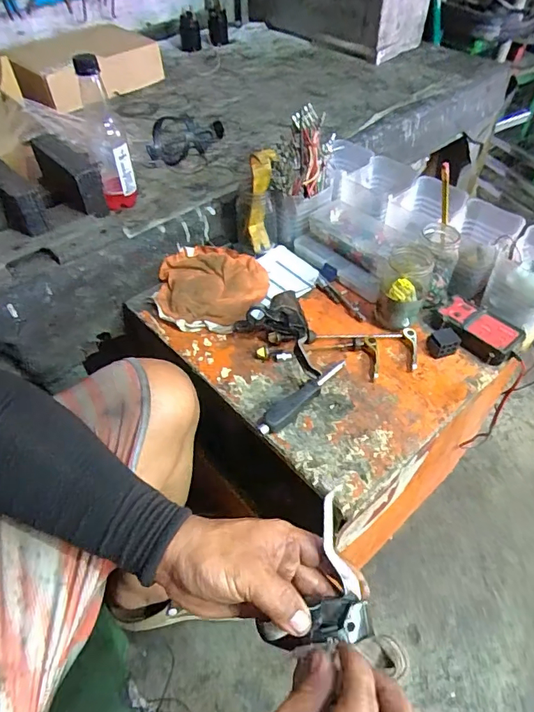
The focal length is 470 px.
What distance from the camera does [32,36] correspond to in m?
1.002

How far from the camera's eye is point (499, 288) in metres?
0.633

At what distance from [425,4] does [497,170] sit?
0.571 metres

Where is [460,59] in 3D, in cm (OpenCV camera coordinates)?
(44.0, -67.1, 107.0)

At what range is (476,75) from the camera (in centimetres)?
107.9

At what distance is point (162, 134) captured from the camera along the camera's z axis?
0.865 m

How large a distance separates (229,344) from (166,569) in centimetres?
32.1

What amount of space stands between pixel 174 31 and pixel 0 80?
0.537 m

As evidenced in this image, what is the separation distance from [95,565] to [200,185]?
572mm

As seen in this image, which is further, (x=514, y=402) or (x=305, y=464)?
(x=514, y=402)

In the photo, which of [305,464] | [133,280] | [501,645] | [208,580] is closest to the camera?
[208,580]

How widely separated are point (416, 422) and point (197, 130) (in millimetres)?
649

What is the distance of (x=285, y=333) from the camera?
62.7 cm

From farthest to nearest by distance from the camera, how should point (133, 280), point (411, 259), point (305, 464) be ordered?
point (133, 280) → point (411, 259) → point (305, 464)

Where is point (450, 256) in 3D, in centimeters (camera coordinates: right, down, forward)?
(24.4, -13.2, 62.7)

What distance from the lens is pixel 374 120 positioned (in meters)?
0.931

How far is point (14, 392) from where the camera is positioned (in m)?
0.426

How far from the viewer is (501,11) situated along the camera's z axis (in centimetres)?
120.4

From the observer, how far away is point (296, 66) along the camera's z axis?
1.128m

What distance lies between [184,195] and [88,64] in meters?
0.215

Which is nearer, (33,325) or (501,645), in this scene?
(33,325)

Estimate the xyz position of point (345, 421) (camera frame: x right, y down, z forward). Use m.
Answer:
(0.091, 0.077, 0.552)

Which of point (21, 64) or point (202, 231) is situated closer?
point (202, 231)
